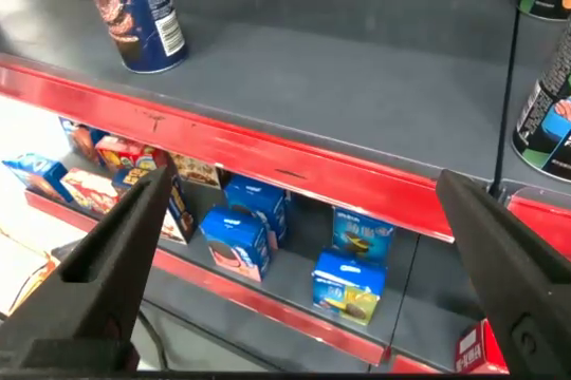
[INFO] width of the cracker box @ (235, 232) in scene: 0.121 m
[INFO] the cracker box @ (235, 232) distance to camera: 0.536 m
